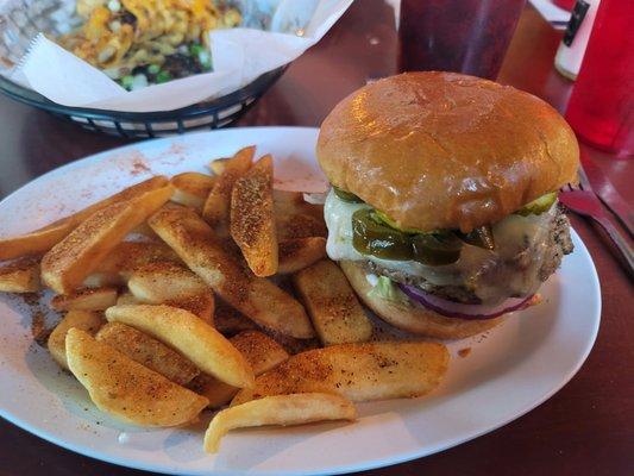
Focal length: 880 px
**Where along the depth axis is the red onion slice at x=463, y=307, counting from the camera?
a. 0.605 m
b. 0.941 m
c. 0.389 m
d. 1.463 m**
c.

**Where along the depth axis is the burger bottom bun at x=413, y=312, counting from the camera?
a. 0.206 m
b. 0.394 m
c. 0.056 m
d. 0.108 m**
b.

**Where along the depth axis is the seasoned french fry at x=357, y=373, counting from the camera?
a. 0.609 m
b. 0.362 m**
b.

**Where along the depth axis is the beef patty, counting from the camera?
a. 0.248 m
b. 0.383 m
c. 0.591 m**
b.

